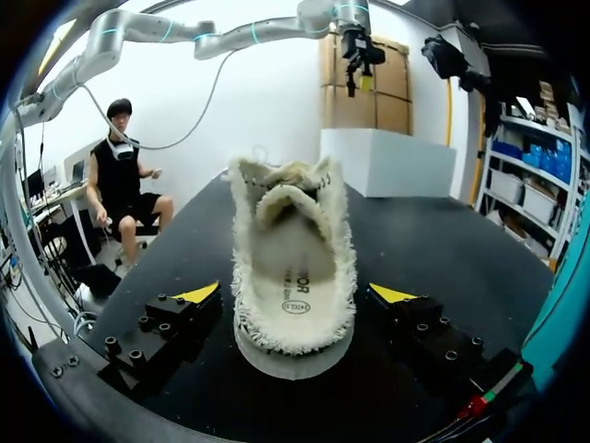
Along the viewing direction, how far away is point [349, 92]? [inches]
17.2in
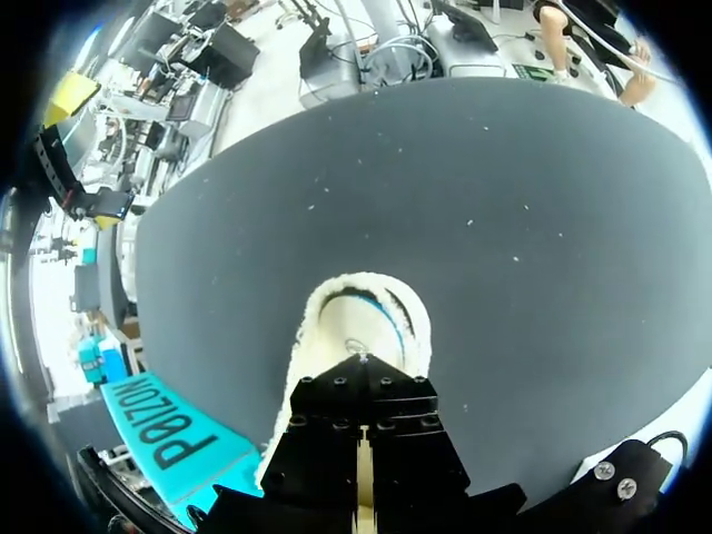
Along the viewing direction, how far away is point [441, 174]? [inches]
5.8in
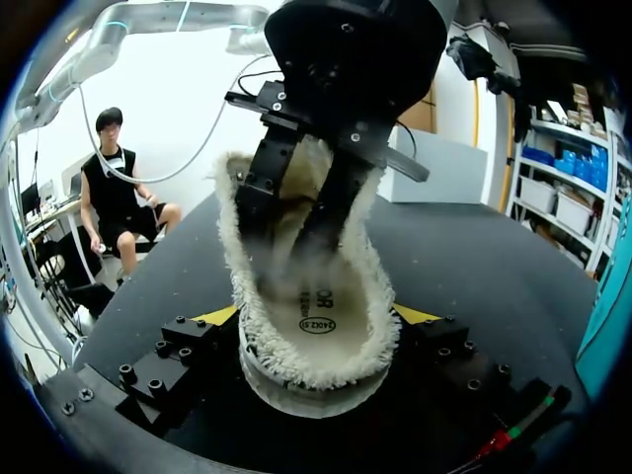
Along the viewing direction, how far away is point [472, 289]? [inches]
5.6in
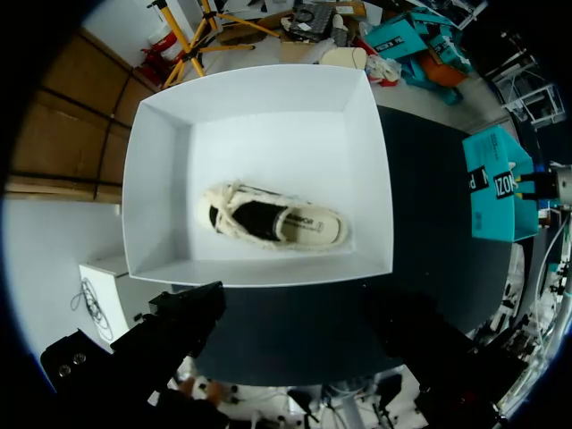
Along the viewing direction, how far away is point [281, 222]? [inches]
10.3in
